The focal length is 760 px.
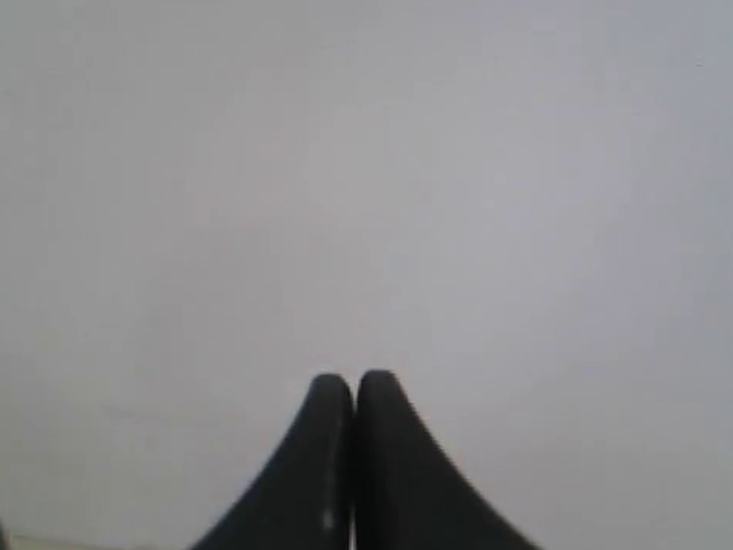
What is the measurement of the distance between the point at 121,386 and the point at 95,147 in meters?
0.22

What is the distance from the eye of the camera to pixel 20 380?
0.68 metres

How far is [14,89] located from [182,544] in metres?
0.45

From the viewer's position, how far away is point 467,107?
57.4 centimetres

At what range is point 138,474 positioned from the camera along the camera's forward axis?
2.381 ft

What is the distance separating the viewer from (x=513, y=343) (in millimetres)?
649

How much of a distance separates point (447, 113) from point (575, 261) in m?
0.16

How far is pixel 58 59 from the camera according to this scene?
548 millimetres

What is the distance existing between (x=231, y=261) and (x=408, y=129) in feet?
0.59

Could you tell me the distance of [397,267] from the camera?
0.63 m

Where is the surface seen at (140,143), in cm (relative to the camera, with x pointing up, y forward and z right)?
(10.1, 58.0, -17.4)

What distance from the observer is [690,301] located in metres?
0.63

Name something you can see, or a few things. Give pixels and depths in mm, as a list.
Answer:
- bare wall (358, 115): 575 mm

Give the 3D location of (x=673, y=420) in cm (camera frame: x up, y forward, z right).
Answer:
(-12.3, 66.7, 26.0)

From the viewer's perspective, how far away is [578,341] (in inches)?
25.38
